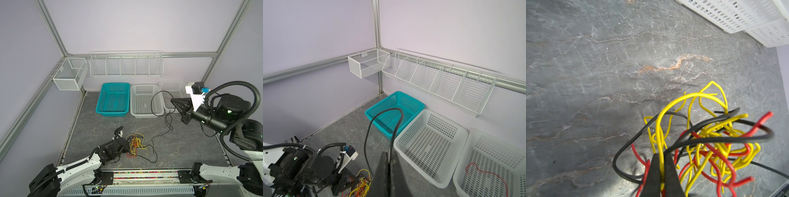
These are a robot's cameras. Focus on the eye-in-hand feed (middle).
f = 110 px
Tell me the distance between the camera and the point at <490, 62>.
19.2 inches
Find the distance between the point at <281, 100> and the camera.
21.5 inches
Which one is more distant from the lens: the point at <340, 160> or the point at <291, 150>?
The point at <340, 160>
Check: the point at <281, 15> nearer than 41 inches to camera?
Yes
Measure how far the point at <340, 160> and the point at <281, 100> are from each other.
18.5 inches
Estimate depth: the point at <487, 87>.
21.0 inches
